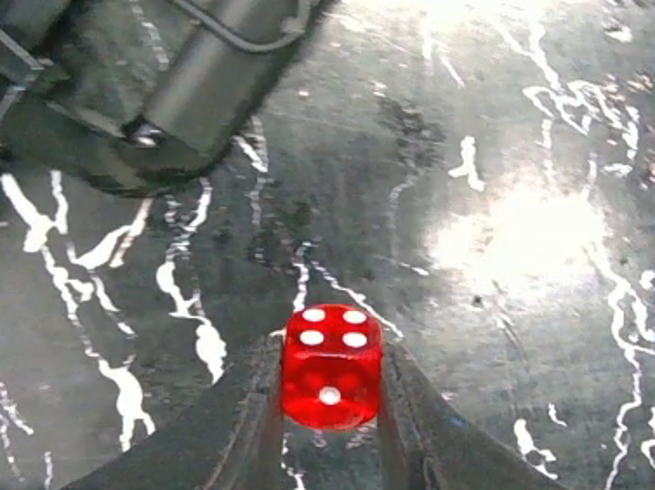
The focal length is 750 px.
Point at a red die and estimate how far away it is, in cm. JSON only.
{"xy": [330, 348], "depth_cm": 13.7}
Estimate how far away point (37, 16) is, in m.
0.197
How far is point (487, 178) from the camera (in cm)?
23.0
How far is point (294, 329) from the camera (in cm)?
14.3
